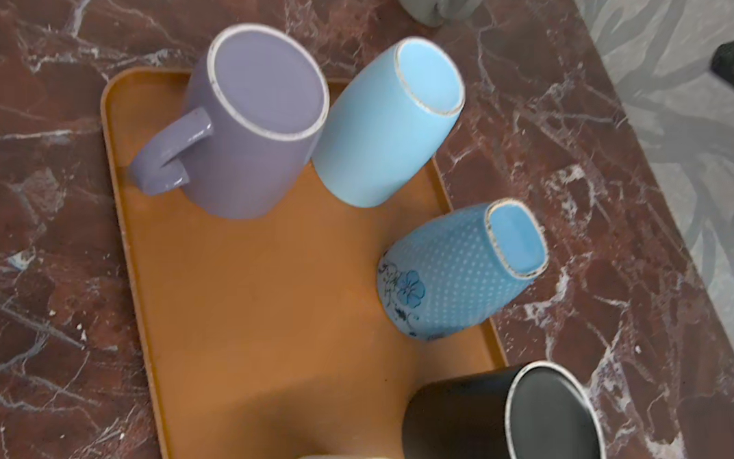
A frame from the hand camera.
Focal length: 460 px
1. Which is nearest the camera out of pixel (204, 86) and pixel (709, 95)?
pixel (204, 86)
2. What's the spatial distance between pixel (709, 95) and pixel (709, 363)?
~0.347 meters
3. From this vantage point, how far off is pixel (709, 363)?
~0.570 meters
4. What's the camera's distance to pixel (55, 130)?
~0.280 meters
